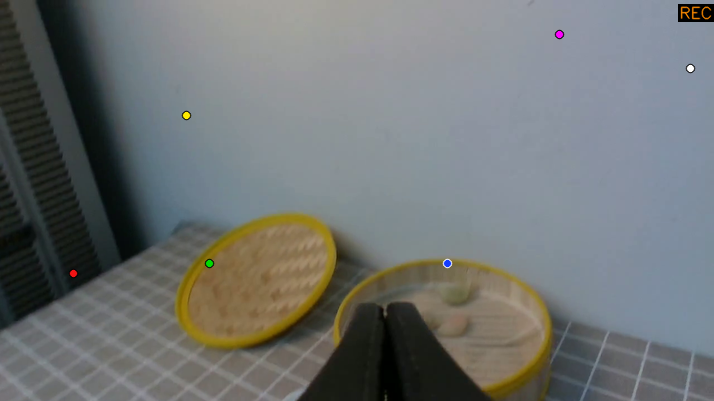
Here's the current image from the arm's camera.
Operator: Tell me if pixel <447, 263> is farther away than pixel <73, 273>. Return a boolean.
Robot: False
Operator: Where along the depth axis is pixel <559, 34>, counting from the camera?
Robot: ~54.4cm
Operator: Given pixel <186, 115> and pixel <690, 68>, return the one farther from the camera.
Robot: Pixel <186, 115>
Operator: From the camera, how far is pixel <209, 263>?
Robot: ~89.1cm
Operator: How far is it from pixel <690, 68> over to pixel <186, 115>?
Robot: ~82.9cm
